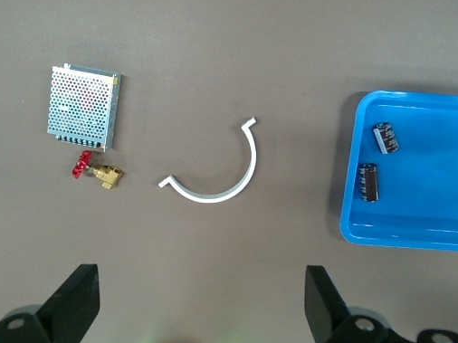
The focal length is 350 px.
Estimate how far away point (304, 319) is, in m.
0.67
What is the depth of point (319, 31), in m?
0.57
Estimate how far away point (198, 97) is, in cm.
59.2
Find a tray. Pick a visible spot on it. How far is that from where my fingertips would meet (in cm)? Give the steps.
Where the fingertips would meet: at (201, 284), depth ≈ 16.4 cm
Tray: at (434, 204), depth ≈ 61.7 cm
Ahead = object depth - fingertip depth = 61.7 - 16.4 = 45.3 cm
Right of the fingertips ≈ 38.4 cm
Down from the fingertips ≈ 3.1 cm
Straight-line distance = sqrt(ahead^2 + right^2 + down^2) = sqrt(45.3^2 + 38.4^2 + 3.1^2) = 59.5 cm
